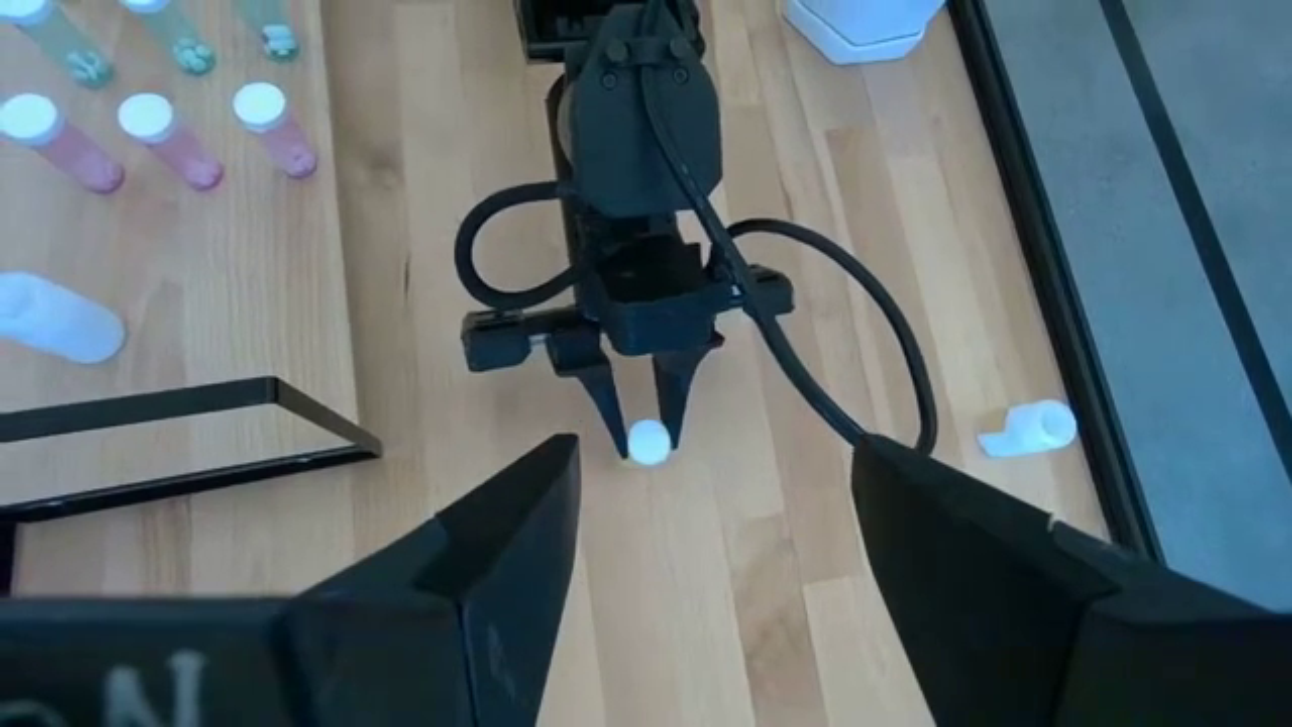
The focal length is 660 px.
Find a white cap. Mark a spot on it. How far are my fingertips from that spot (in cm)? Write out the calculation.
Where the fingertips would meet: pixel (707, 471), depth ≈ 10.9 cm
White cap: pixel (146, 112), depth ≈ 34.4 cm
Forward = object depth - fingertip depth = 34.4 - 10.9 = 23.5 cm
Right of the fingertips ≈ -27.6 cm
Down from the fingertips ≈ -15.1 cm
Total distance = √(forward² + right² + down²) = √(23.5² + (-27.6)² + (-15.1)²) = 39.3 cm
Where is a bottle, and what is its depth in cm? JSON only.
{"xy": [65, 57], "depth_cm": 39.1}
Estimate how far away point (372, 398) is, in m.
0.43
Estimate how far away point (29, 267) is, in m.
0.37
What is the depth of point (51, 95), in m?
0.40
